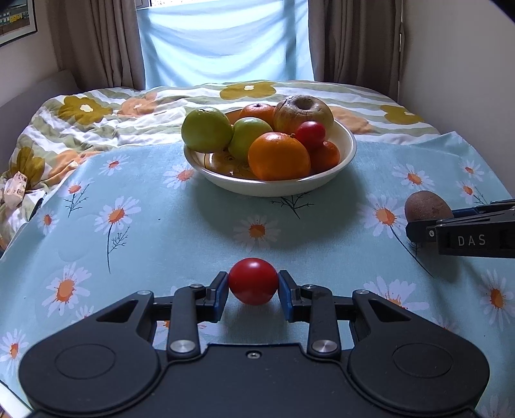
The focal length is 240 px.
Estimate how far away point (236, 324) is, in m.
0.155
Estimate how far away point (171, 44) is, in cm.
117.7
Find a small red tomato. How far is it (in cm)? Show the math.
Pixel: (253, 280)
Opposite edges: (253, 257), (253, 305)
Span in pixels = 305 - 257 = 48 px
Physical span: about 3.0 cm
Depth = focal length * physical span / span in pixels = 240 * 3.0 / 48 = 15.0 cm
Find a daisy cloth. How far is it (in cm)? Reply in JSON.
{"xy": [160, 231], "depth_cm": 21.8}
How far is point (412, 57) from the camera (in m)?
0.847
